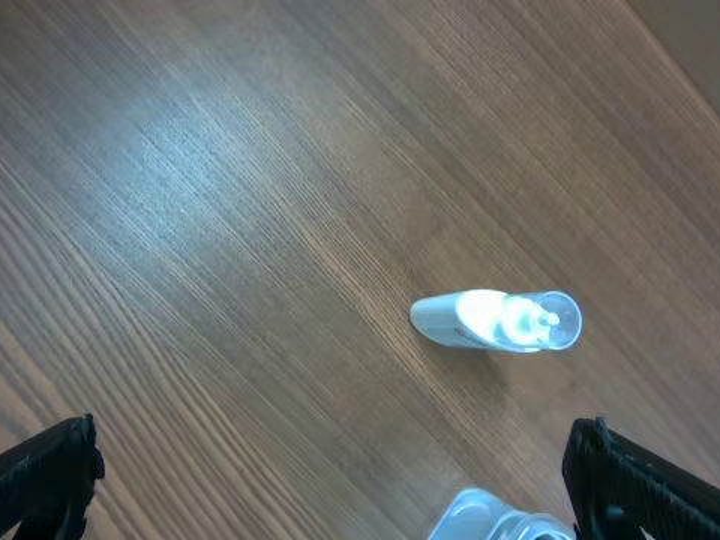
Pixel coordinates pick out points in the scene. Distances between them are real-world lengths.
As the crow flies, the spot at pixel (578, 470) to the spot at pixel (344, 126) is 337 millimetres.
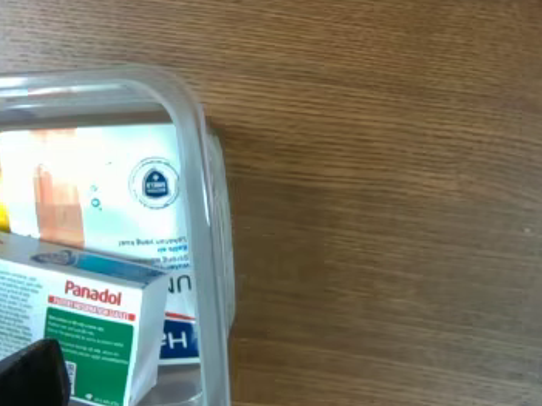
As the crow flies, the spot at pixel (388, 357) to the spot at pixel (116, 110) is 180 millimetres.
